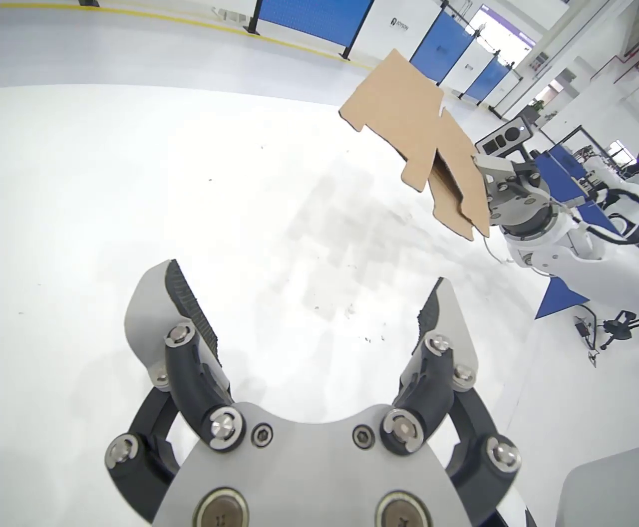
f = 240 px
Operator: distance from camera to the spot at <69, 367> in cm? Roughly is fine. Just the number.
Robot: 15
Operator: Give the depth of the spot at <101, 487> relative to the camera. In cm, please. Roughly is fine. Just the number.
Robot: 12
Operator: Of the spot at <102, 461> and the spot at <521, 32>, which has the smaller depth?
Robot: spot at <102, 461>
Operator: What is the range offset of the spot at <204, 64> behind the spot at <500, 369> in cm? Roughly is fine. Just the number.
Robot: 135
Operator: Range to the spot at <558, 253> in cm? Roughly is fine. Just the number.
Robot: 32
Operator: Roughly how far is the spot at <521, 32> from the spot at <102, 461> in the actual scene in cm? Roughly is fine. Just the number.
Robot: 792
